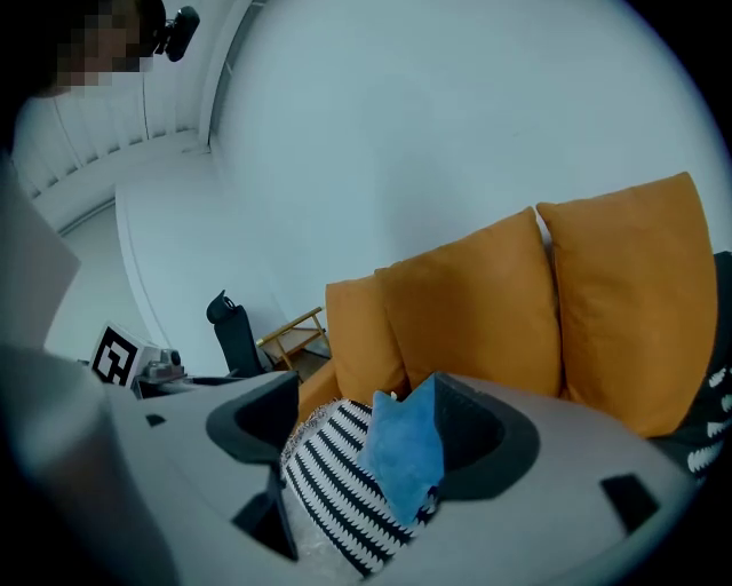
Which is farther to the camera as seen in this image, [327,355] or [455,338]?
[327,355]

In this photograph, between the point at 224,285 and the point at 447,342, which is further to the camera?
the point at 224,285

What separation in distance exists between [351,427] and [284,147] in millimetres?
1181

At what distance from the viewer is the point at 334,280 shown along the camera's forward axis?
30.45 inches

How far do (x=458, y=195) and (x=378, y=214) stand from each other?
23.5cm

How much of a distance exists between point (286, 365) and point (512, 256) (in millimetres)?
1373

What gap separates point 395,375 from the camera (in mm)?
483

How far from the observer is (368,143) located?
407mm

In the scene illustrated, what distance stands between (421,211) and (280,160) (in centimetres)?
71.4

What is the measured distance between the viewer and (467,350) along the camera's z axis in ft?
0.985

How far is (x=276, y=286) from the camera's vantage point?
1.256 metres

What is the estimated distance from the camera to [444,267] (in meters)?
0.328

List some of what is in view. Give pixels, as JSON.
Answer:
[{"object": "pillow", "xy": [406, 452]}]

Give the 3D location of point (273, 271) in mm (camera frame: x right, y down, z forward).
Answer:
(-663, -145, 1189)

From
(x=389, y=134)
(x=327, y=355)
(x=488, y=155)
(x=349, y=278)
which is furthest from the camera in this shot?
(x=327, y=355)

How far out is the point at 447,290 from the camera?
322 mm

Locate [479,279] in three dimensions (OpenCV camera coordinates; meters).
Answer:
(0.210, -0.021, 0.282)

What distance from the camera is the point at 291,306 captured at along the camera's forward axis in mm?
1210
